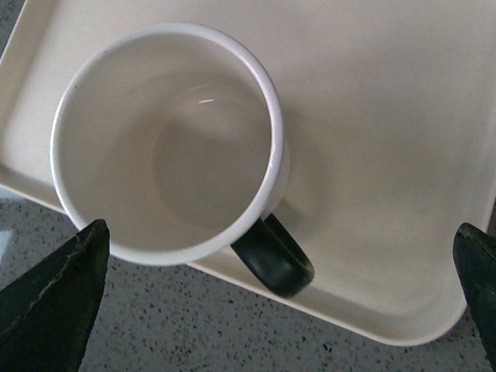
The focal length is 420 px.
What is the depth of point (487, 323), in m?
0.088
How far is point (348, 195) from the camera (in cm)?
22.7
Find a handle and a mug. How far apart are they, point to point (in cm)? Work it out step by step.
Handle: pixel (266, 248), depth ≈ 16.0 cm
Mug: pixel (169, 146), depth ≈ 24.9 cm
Gap across the image ≈ 6.6 cm
Depth gap = 24.9 - 16.0 = 8.9 cm
Distance = sqrt(gap across the image^2 + depth gap^2) = sqrt(6.6^2 + 8.9^2) = 11.1 cm
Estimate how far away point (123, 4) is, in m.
0.278
